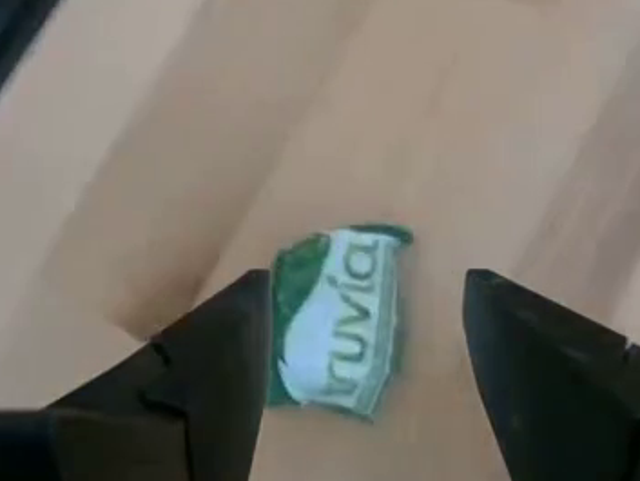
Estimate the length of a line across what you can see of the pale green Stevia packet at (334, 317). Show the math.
Real span ≈ 4.4 cm
Edges: (324, 405), (345, 229)
Apparent span = √((345 - 324)² + (405 - 229)²) = 177 px
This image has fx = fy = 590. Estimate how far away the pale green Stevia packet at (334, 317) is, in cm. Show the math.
Distance from the camera = focal length × real span / apparent span = 590 × 4.4 / 177 = 14.7 cm
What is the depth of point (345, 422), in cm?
14.4
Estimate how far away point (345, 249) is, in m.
0.150
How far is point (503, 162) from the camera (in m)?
0.153
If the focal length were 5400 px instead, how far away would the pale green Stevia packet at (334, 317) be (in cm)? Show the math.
Distance from the camera = focal length × real span / apparent span = 5400 × 4.4 / 177 = 134.2 cm
